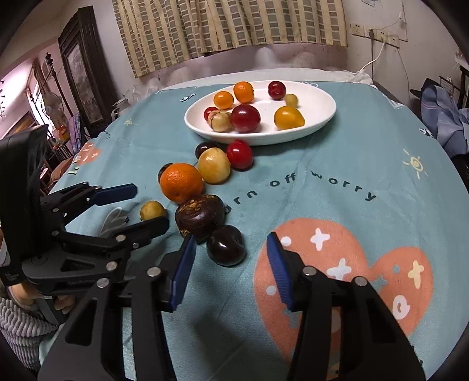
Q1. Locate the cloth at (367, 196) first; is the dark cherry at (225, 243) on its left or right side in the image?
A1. Left

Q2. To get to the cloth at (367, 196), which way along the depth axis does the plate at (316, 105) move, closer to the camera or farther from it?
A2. Closer

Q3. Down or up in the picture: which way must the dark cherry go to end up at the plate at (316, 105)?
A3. Up

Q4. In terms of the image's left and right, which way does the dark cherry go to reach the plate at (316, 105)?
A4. Right

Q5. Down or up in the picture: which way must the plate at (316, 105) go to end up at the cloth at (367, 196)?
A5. Down

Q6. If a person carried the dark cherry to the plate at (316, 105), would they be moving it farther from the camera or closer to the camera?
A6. Farther

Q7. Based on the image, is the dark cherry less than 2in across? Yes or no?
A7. Yes

